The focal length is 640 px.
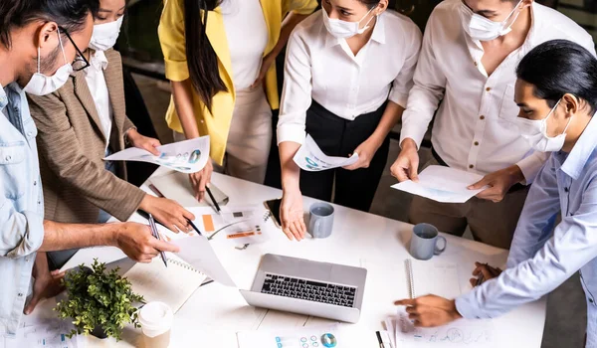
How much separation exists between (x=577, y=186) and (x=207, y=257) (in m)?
1.04

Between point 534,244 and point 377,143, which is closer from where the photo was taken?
point 534,244

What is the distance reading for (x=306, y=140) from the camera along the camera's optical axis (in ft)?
7.47

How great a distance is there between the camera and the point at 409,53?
233cm

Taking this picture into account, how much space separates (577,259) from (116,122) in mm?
1567

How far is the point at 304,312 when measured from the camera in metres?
1.92

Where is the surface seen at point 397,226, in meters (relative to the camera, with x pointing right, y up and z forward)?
(0.36, -0.19, 2.30)

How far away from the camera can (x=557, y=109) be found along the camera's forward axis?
1.70 meters

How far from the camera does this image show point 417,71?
2.31 meters

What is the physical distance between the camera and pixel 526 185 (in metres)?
2.25

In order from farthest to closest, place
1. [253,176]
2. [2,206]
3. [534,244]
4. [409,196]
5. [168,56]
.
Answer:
[409,196], [253,176], [168,56], [534,244], [2,206]

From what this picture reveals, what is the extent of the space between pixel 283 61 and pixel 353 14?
1.04 meters

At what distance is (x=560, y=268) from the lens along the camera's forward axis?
171 cm

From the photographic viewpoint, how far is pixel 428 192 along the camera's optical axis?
2.03 m

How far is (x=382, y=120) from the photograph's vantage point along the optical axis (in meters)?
2.46

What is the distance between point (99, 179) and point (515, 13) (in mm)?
1419

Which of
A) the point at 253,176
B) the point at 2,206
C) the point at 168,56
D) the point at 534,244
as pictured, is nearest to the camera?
the point at 2,206

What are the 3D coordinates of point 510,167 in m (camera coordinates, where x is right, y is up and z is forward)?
(0.71, 0.02, 2.14)

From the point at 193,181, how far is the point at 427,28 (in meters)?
1.02

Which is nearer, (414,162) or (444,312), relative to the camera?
(444,312)

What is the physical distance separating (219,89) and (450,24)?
885mm

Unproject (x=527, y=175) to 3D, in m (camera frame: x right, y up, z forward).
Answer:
(0.75, 0.00, 2.11)

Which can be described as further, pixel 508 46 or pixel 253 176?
pixel 253 176
